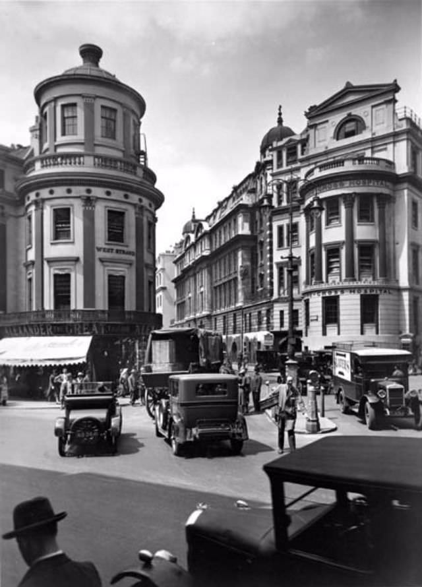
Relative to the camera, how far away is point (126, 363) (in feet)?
70.8

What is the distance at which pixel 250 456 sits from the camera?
387 inches

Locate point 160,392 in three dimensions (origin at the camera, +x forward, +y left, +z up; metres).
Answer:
(15.02, 1.73, -3.39)

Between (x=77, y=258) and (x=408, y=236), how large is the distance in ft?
22.3

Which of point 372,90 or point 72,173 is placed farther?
point 72,173

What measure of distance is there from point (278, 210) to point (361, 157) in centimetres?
217

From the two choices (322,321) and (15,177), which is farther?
(322,321)

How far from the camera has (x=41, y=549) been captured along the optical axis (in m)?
2.68

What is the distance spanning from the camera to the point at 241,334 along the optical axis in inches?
596

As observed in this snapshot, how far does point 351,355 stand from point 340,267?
290 cm

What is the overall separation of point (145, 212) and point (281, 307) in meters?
5.75

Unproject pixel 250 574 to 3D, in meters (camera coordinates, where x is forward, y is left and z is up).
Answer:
(3.01, -0.27, -1.93)

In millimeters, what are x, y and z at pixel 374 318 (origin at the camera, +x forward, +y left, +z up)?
(11539, -4305, -670)

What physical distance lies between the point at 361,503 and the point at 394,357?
34.8 ft

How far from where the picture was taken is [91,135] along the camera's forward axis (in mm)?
6742

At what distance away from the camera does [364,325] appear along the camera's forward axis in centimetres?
1166

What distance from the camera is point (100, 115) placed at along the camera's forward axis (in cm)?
553

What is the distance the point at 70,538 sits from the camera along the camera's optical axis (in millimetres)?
4402

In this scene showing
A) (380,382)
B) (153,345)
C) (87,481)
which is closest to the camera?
(87,481)

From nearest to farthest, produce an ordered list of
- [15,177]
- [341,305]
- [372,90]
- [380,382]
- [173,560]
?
[173,560] < [372,90] < [15,177] < [341,305] < [380,382]

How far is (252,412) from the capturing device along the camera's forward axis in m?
17.8

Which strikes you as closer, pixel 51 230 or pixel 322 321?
pixel 51 230

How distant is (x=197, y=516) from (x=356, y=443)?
145 cm
